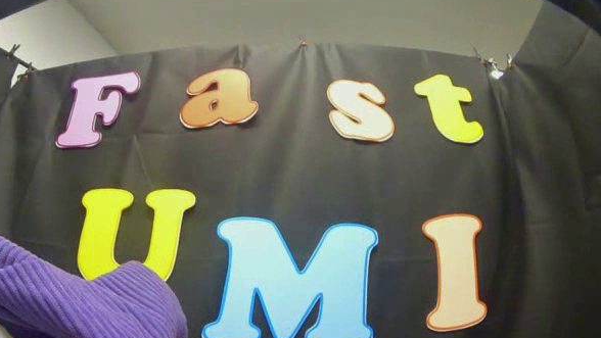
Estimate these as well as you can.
Tell me the distance from the camera to the surface at (264, 161).
31.8 inches.
Could you estimate how far the surface at (158, 91) is from the camera?
37.9 inches.
What distance separates the surface at (438, 160) from the camera?
32.1 inches.
Determine whether the surface at (126, 187) is positioned at a distance of less than 22 inches from the camera. Return a boolean.
False
